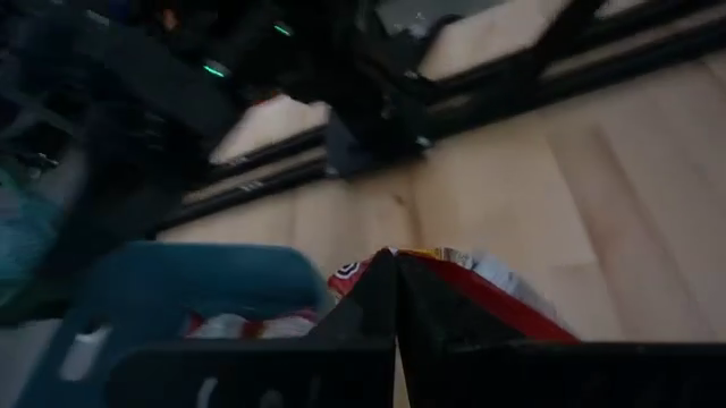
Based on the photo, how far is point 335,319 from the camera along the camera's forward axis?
6.5cm

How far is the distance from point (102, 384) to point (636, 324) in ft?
1.456

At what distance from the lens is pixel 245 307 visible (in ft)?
1.229

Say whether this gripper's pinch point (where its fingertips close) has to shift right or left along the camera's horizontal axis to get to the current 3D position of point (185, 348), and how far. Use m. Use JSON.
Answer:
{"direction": "left", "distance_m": 0.027}

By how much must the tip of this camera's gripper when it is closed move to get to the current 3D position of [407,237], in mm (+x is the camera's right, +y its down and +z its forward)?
(30, 9, 242)

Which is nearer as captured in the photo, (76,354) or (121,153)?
(121,153)

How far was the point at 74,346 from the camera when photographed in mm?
329

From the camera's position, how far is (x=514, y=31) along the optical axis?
0.426 m

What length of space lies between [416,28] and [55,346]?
1.744 feet

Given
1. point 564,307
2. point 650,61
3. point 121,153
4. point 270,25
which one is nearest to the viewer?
point 121,153

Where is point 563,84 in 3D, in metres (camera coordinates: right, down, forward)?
(0.187, -0.117, 0.346)

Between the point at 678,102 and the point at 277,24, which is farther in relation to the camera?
the point at 678,102

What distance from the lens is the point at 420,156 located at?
1.290ft

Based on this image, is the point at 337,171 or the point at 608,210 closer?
the point at 608,210

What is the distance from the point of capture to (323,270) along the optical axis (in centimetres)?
37.3

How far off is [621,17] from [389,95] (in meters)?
0.229

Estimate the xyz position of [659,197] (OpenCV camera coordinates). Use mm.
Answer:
(224, -8, 277)

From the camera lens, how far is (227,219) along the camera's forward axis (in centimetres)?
47.5

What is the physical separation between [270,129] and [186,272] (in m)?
0.245

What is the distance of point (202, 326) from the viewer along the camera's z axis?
1.257ft

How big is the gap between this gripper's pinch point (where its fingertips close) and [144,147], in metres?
0.143

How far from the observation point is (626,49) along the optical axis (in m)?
0.335

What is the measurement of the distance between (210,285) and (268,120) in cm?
26.9

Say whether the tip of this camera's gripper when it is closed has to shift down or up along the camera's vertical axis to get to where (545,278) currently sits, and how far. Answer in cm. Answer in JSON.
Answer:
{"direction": "down", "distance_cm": 3.6}

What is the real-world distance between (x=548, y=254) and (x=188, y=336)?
0.367 metres

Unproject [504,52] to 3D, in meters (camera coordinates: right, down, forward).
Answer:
(0.157, -0.177, 0.415)

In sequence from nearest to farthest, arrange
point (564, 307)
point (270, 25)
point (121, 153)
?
point (121, 153)
point (270, 25)
point (564, 307)
